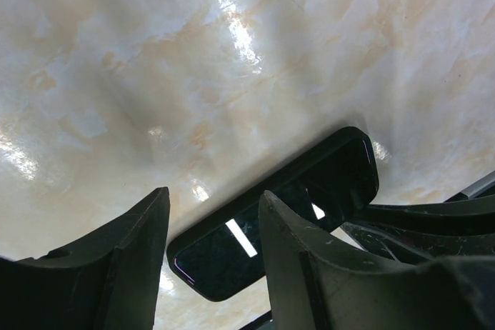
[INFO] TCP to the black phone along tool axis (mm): 36
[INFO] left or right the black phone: right
